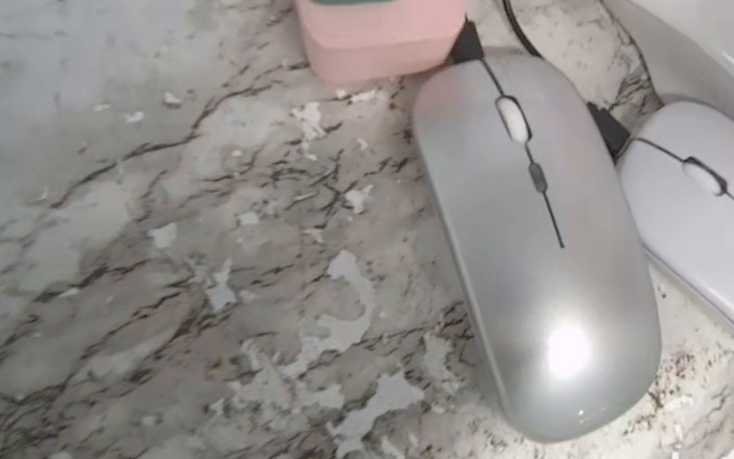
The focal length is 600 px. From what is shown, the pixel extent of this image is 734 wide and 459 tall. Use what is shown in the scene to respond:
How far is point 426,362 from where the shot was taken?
0.179 meters

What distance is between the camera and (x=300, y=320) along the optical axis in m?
0.179

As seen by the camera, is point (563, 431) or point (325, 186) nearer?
point (563, 431)

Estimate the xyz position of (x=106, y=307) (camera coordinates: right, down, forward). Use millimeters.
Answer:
(-63, 19, 177)

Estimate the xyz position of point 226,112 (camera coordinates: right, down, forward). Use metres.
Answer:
(-0.037, -0.031, 0.188)

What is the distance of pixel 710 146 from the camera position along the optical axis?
17.4cm

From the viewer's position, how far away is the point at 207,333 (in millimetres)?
177

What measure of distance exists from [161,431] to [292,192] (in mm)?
66

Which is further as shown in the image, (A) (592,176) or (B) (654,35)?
(B) (654,35)

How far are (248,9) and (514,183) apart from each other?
0.093m

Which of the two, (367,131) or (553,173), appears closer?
(553,173)

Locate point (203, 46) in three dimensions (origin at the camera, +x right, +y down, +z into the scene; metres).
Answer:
(-0.044, -0.049, 0.191)

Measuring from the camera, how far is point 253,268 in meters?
0.181

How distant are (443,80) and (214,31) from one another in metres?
0.067

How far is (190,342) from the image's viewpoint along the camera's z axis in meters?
0.177

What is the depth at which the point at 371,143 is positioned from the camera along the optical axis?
0.620 ft

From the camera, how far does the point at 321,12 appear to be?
0.546 feet

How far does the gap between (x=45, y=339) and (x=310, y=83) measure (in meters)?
0.091

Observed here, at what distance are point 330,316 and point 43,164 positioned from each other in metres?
0.081

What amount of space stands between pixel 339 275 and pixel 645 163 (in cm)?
9.9

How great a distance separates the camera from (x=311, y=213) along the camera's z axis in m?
0.184
